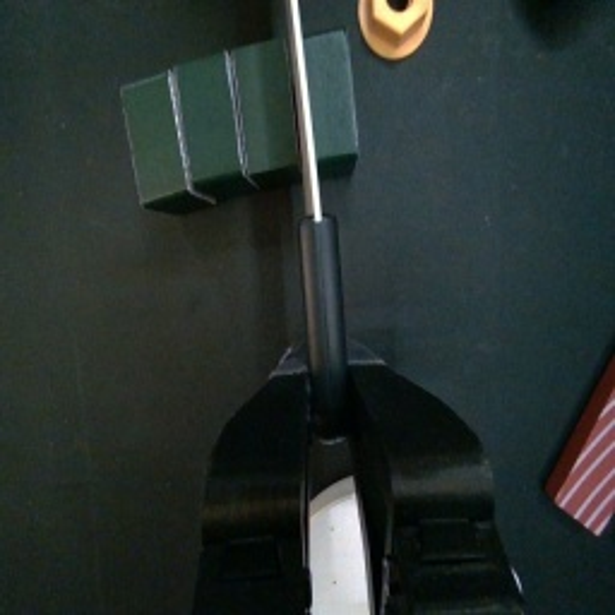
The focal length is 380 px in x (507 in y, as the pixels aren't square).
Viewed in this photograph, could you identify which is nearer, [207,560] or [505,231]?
[207,560]

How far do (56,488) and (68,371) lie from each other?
4.5 cm

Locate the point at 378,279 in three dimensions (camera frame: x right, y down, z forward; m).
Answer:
(0.032, -0.009, 0.175)

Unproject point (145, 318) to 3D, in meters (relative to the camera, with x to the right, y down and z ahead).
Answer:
(-0.079, 0.005, 0.180)

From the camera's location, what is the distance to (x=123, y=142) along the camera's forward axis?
0.18 m

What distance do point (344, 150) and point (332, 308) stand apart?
0.05m

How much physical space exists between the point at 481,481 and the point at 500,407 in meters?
0.12

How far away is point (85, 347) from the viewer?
182 mm

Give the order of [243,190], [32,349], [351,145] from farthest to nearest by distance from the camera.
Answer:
[32,349], [243,190], [351,145]

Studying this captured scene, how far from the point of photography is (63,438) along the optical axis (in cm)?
18.4

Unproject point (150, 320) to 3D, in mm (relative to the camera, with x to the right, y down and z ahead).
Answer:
(-76, 5, 180)

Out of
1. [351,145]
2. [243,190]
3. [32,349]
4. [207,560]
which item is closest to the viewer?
[207,560]

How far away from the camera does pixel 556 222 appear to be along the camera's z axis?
171mm

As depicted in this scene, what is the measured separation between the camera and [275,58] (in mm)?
135

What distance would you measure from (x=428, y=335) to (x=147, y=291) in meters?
0.13

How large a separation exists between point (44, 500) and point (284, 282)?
0.14 m

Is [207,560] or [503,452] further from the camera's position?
[503,452]

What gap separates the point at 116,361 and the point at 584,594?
23.9 centimetres

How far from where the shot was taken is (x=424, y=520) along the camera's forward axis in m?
0.07

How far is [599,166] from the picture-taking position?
0.553ft

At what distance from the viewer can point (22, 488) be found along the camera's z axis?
0.610 feet

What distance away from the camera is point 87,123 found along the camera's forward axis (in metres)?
0.18

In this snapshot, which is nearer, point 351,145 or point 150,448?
point 351,145
